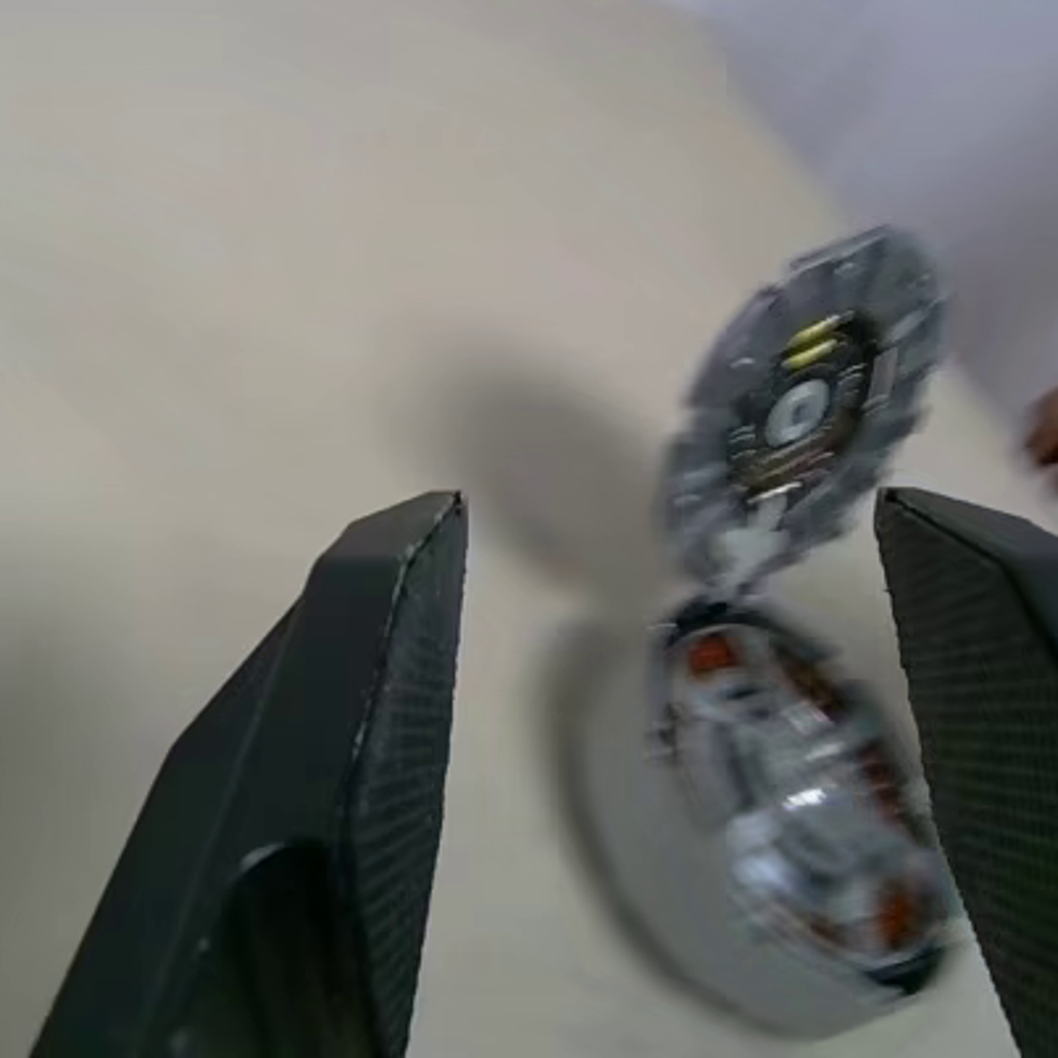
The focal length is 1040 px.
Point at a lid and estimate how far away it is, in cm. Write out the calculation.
Position in the image: (806, 388)
Edge pixels: (690, 573), (912, 240)
Apparent size = √((912 − 690)² + (573 − 240)²) = 400 px
Physical size ≈ 8.9 cm
Distance = focal length × physical size ÷ apparent size = 1040 × 8.9 ÷ 400 = 23.1 cm
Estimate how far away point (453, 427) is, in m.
0.27
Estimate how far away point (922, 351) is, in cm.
25.4
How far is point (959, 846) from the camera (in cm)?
8.6
